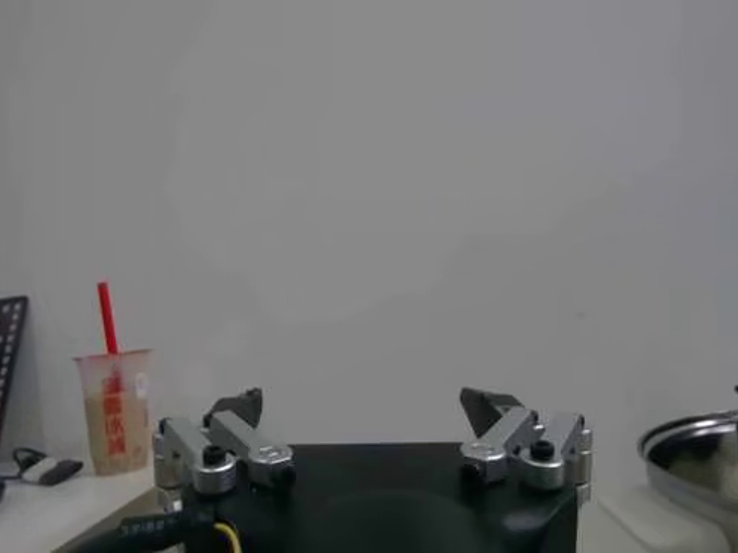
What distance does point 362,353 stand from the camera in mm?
666

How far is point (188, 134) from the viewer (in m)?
0.700

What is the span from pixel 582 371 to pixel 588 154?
0.280 meters

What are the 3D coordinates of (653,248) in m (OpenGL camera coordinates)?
(0.357, 0.035, -0.645)

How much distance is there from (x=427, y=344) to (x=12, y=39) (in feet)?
2.561

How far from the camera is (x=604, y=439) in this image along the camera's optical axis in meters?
0.637

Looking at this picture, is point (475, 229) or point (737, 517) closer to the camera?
point (737, 517)

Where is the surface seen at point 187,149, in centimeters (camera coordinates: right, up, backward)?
(-26.4, 18.4, -69.9)

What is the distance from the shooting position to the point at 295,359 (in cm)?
67.2

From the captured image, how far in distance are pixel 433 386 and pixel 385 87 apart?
409 mm

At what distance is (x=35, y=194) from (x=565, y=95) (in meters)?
0.774

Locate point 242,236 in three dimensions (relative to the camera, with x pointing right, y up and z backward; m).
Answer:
(-0.179, 0.056, -0.687)

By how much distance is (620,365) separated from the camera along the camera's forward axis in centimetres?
64.0

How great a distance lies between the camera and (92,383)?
0.540 m

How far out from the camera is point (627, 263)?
0.646 meters

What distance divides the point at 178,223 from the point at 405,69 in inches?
15.10

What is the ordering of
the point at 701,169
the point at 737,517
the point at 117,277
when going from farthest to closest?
the point at 117,277 > the point at 701,169 > the point at 737,517

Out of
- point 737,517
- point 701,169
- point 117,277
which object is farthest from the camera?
point 117,277

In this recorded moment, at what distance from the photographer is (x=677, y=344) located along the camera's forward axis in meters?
0.637

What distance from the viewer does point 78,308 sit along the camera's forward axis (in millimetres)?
703

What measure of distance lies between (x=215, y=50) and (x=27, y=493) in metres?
0.614

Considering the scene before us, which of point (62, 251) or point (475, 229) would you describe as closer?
point (475, 229)
